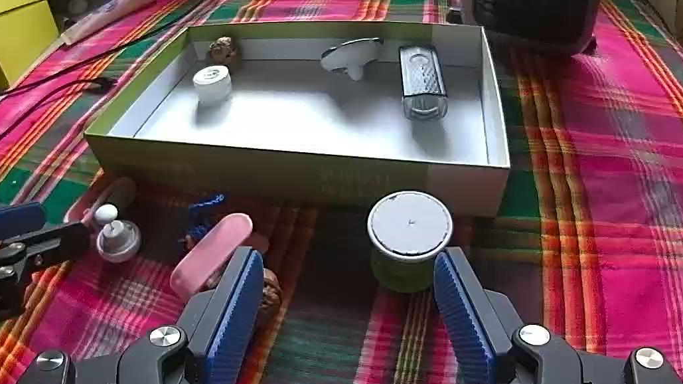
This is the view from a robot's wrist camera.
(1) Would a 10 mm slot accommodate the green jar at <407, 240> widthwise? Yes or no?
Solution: no
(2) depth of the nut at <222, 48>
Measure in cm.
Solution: approximately 29.7 cm
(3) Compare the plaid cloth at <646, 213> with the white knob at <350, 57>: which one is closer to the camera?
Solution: the plaid cloth
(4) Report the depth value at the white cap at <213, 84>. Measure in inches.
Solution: approximately 10.8 in
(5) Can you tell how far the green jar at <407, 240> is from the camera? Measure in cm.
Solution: approximately 15.4 cm
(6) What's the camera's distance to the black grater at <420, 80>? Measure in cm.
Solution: approximately 24.5 cm
